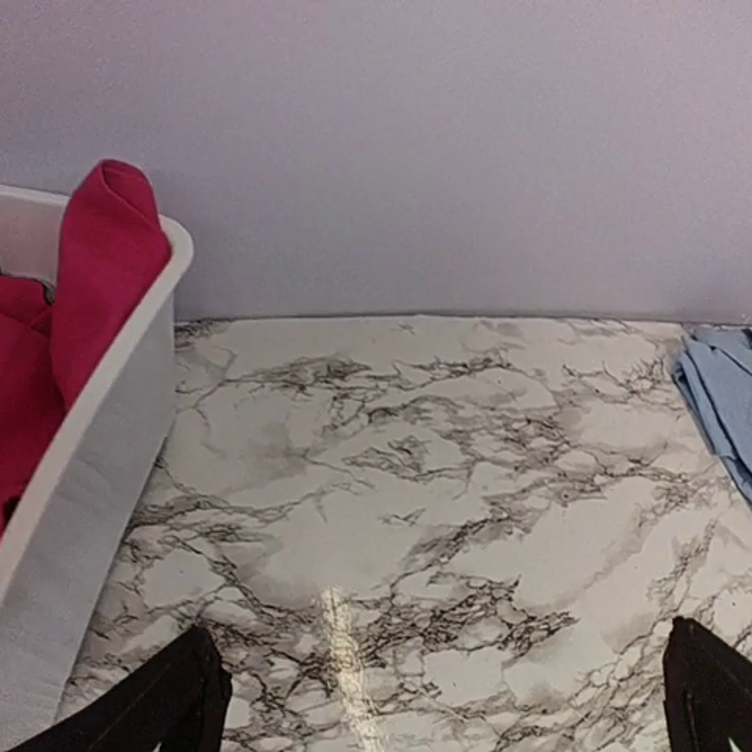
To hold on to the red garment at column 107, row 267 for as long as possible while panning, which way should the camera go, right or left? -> Left
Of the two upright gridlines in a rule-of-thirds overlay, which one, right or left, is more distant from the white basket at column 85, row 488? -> Right
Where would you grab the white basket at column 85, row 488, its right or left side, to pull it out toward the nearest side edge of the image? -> Left
